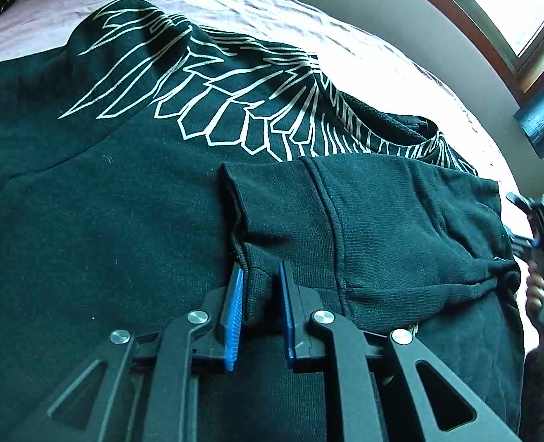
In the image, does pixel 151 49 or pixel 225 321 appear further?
pixel 151 49

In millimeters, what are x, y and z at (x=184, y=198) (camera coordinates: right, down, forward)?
(-47, -12, 130)

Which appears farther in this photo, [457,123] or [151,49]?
[457,123]

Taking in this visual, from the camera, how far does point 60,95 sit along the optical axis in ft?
0.365

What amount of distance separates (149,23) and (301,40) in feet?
0.790

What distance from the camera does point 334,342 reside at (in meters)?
0.068

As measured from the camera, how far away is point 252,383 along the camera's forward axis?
10.3cm

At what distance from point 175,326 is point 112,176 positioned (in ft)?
0.296

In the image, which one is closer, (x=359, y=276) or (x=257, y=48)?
(x=359, y=276)

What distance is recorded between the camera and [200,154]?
5.76 inches

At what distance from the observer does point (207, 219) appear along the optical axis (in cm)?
13.1

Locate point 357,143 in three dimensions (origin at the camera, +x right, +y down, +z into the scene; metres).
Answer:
(0.081, -0.072, 0.223)

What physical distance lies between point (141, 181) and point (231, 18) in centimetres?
29.4

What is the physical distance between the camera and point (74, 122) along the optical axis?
0.114 m

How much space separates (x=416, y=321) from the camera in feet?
0.483

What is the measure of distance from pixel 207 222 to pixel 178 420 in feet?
0.334

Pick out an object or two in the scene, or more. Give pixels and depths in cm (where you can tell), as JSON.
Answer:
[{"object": "folded sleeve", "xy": [252, 269], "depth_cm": 12.1}, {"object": "pink bedsheet", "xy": [37, 34]}]

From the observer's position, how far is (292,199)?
0.491 ft
